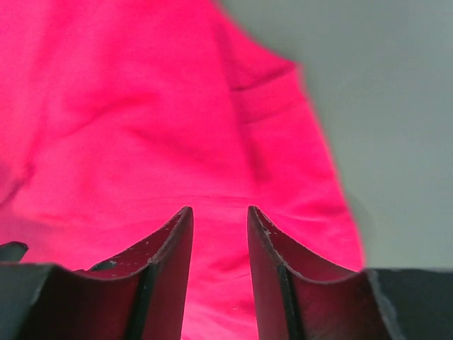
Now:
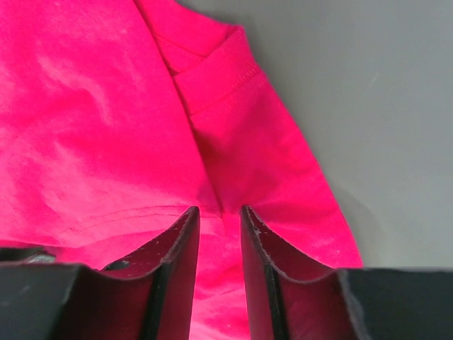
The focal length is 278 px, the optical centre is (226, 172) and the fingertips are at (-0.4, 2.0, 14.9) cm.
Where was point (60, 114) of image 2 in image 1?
[129, 109]
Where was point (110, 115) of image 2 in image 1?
[174, 115]
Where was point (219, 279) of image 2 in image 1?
[235, 264]
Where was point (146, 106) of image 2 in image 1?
[205, 111]
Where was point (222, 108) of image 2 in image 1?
[272, 122]
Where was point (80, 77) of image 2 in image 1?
[153, 81]
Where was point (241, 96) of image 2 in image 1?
[289, 116]
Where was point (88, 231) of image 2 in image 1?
[128, 213]
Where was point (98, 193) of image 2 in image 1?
[150, 179]
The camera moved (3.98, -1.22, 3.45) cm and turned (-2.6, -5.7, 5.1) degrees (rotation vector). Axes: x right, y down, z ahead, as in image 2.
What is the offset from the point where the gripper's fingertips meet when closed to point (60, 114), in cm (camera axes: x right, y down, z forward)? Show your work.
In image 1: (129, 109)
Lens distortion: small
Corrected for the turn = (129, 109) rotated by (2.6, 5.7, -5.1) degrees = (153, 105)
Shift in x = 153 - 60 = 93 px
Pixels from centre = 153 - 226 = -73 px
Depth = (focal length * move right - pixels from centre * move ahead) / shift = (278 * 3.98 - (-73) * 3.45) / 93 = (1106.44 - (-251.85)) / 93 = 1358.29 / 93 = 14.6 cm
Right of the camera = (x - centre x) * depth / focal length = (60 - 226) * 14.6 / 278 = -8.7 cm
Down from the camera = (y - centre y) * depth / focal length = (114 - 172) * 14.6 / 278 = -3.0 cm
Offset = (right, down, depth) - fingertips = (-8.7, -3.0, 14.6) - (-0.4, 2.0, 14.9) = (-8.3, -5.0, -0.3) cm
If I closed now, would that point be between the fingertips? no
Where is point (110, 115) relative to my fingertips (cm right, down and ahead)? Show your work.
In image 1: (174, 115)
Lens distortion: small
Corrected for the turn = (174, 115) rotated by (2.6, 5.7, -5.1) degrees = (196, 106)
Shift in x = 196 - 110 = 86 px
Pixels from centre = 196 - 226 = -30 px
Depth = (focal length * move right - pixels from centre * move ahead) / shift = (278 * 3.98 - (-30) * 3.45) / 86 = (1106.44 - (-103.5)) / 86 = 1209.94 / 86 = 14.1 cm
Right of the camera = (x - centre x) * depth / focal length = (110 - 226) * 14.1 / 278 = -5.9 cm
Down from the camera = (y - centre y) * depth / focal length = (115 - 172) * 14.1 / 278 = -2.9 cm
Offset = (right, down, depth) - fingertips = (-5.9, -2.9, 14.1) - (-0.4, 2.0, 14.9) = (-5.5, -4.9, -0.8) cm
If I closed now, would that point be between the fingertips? no
